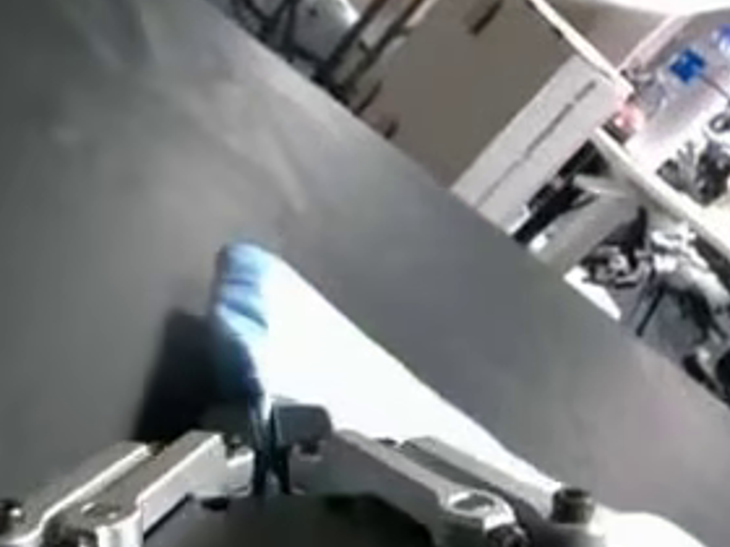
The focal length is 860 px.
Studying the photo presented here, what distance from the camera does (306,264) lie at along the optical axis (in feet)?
1.179

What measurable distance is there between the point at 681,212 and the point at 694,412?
919 millimetres

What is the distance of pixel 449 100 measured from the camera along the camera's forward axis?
1.521m

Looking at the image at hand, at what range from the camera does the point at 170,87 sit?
0.384m

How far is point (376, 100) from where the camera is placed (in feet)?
6.036

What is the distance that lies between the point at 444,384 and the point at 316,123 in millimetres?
186

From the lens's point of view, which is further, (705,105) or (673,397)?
(705,105)

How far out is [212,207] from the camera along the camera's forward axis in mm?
336

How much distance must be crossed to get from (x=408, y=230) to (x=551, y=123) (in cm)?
89.2

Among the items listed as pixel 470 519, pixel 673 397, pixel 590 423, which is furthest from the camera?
pixel 673 397

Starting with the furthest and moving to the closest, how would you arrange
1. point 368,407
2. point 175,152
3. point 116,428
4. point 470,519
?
point 175,152 > point 368,407 > point 116,428 > point 470,519

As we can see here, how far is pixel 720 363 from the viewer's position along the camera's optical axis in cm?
225.8

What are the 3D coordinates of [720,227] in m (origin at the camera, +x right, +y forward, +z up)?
(0.582, 1.529, 0.080)

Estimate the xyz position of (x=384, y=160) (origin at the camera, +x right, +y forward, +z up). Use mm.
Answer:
(10, 527, 69)

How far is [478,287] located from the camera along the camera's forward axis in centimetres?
48.8

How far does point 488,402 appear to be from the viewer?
1.288ft

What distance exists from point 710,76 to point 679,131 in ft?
0.313

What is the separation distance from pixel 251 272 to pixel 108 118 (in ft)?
0.341

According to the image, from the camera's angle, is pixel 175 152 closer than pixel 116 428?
No

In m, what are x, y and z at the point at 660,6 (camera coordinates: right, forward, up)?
(0.775, 2.376, 0.714)

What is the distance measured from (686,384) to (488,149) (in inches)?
28.52

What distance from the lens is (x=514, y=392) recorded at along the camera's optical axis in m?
0.421

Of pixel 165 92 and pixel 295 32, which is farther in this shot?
pixel 295 32
